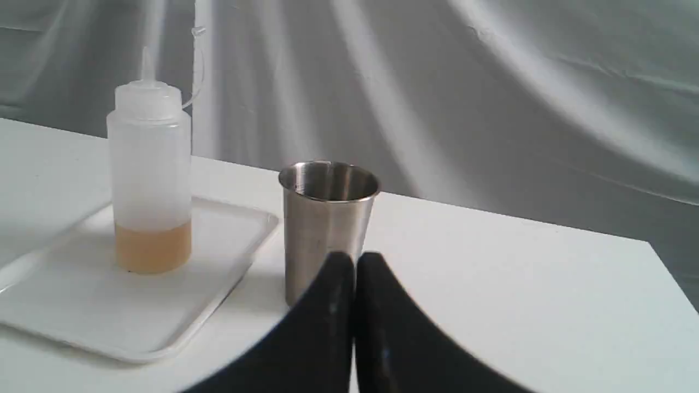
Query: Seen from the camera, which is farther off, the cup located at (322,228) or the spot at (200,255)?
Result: the spot at (200,255)
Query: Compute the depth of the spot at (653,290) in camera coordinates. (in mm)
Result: around 604 mm
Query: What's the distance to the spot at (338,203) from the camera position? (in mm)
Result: around 412 mm
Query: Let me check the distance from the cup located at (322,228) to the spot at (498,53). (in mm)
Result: around 844 mm
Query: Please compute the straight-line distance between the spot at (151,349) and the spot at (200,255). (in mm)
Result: around 143 mm
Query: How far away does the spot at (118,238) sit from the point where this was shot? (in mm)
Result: around 474 mm
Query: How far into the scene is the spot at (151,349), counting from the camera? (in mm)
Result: around 393 mm
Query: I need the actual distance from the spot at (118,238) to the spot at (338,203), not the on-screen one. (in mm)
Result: around 225 mm
